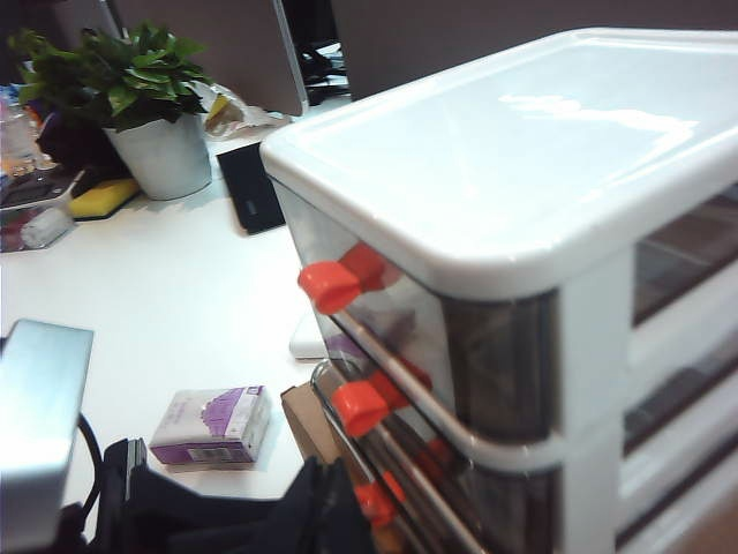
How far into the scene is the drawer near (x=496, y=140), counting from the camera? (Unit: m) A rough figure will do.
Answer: 0.14 meters.
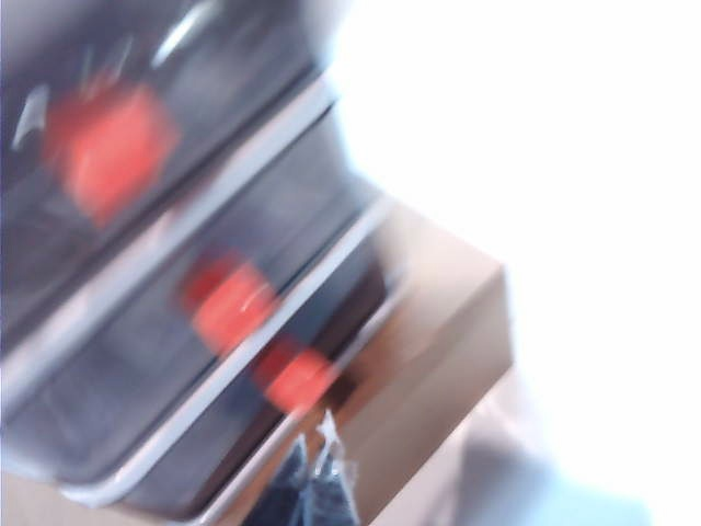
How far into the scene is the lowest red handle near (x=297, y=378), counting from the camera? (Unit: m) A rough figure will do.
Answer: 0.18 meters.
